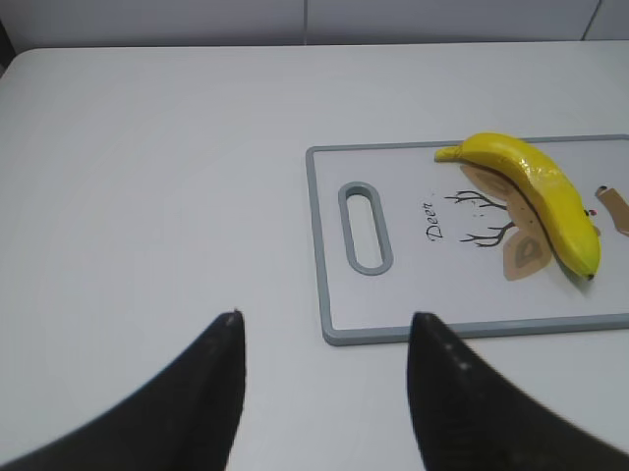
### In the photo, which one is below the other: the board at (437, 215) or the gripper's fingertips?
The gripper's fingertips

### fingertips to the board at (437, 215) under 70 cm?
Yes

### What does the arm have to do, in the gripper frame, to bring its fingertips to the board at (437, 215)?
11.1 cm to the right / 8.4 cm down / 33.5 cm forward

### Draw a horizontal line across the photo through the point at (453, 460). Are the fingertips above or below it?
Above

